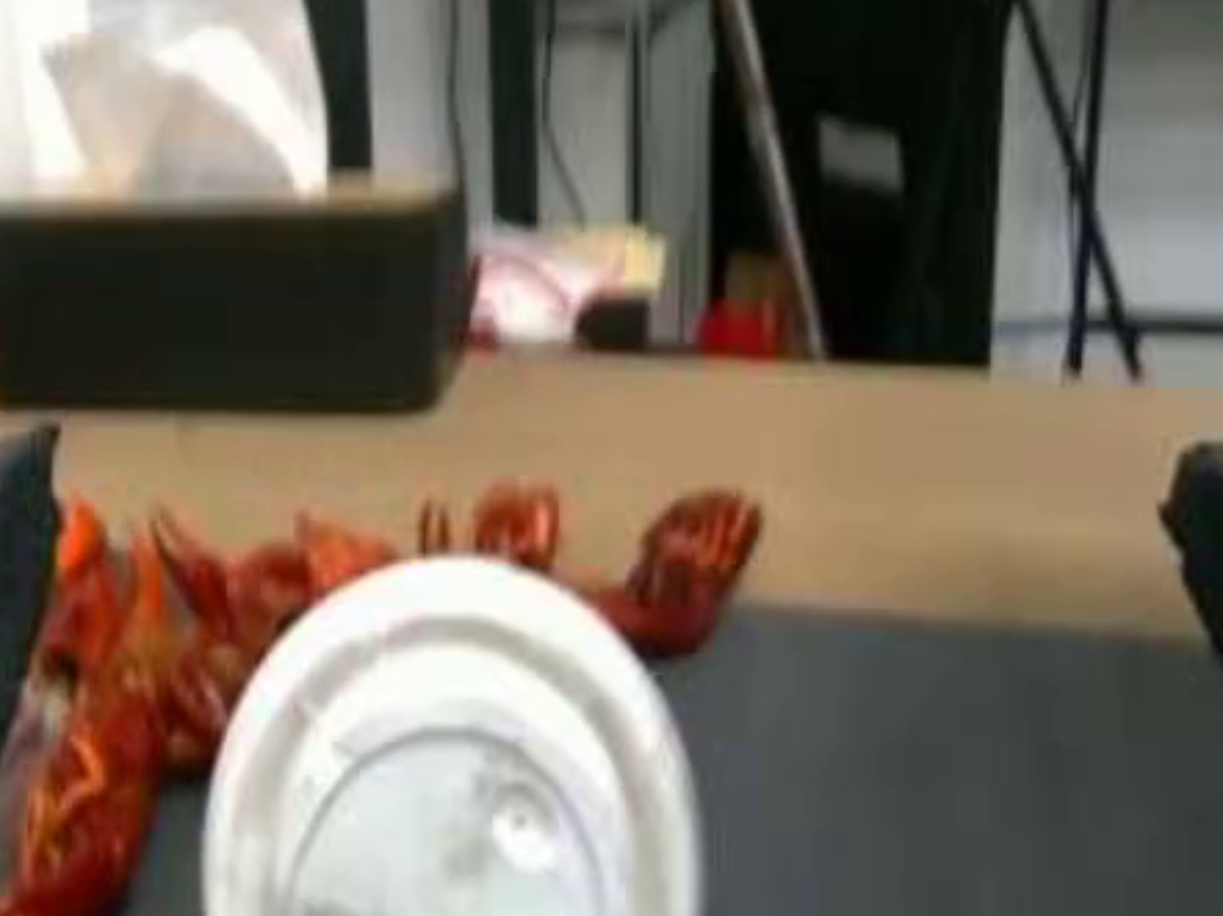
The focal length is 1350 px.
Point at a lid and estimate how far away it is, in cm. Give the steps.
Pixel: (455, 867)
Edges: (200, 882), (704, 882)
Size in the image = 704 - 200 = 504 px
Actual size ≈ 9.0 cm
Distance from the camera = focal length × actual size / size in the image = 1350 × 9.0 / 504 = 24.1 cm
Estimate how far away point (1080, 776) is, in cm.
36.2
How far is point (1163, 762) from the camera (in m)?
0.365
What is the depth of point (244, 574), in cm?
43.4
